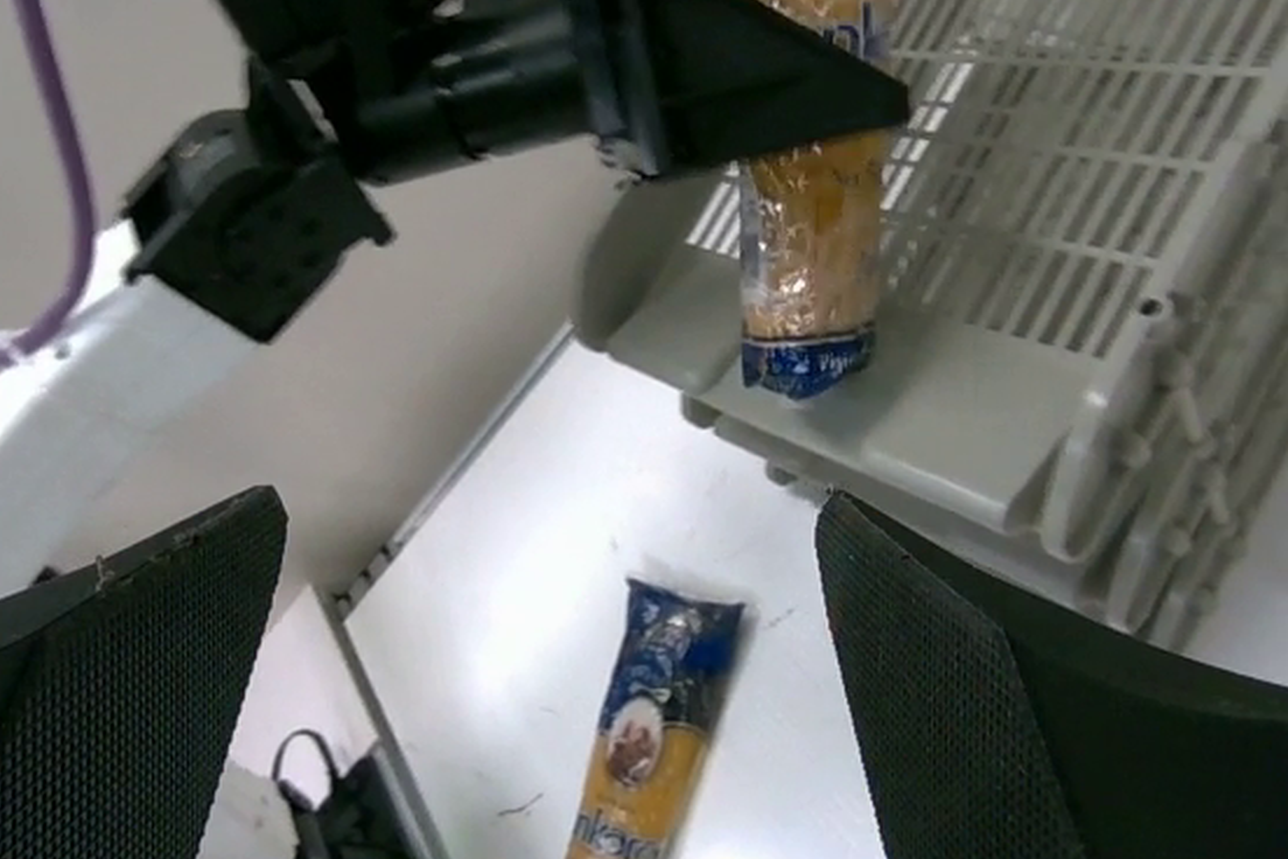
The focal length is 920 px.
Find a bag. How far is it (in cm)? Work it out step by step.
Location: (645, 773)
Edges: (588, 767), (694, 792)
Apparent span = √((694 − 588)² + (792 − 767)²) = 109 px
True span ≈ 6.8 cm
Depth = focal length × true span / apparent span = 920 × 6.8 / 109 = 57.4 cm
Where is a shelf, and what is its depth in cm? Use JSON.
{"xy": [1074, 145], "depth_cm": 34.9}
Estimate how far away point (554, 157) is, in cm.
77.2
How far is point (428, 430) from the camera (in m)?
0.85
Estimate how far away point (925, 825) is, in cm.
10.3
